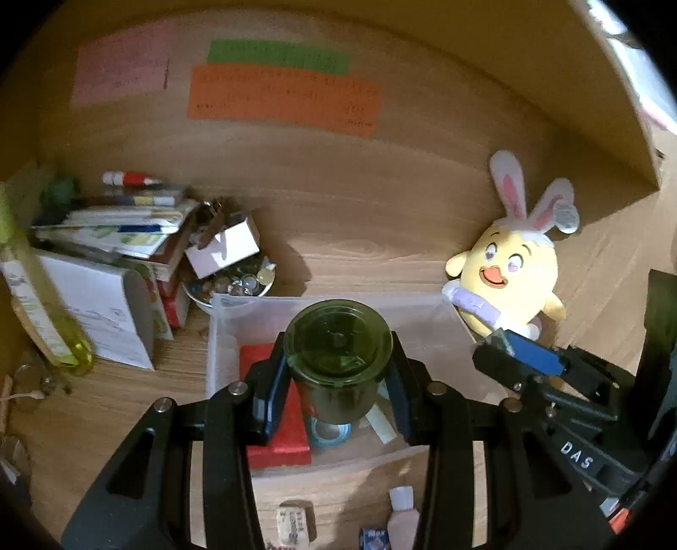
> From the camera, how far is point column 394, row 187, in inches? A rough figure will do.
about 12 inches
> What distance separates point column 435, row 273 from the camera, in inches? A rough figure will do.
about 17 inches
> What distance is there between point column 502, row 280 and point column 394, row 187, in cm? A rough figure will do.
about 19 centimetres
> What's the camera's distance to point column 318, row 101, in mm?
about 227 millimetres
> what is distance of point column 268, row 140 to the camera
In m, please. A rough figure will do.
about 0.24 metres
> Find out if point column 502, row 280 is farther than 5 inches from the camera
yes
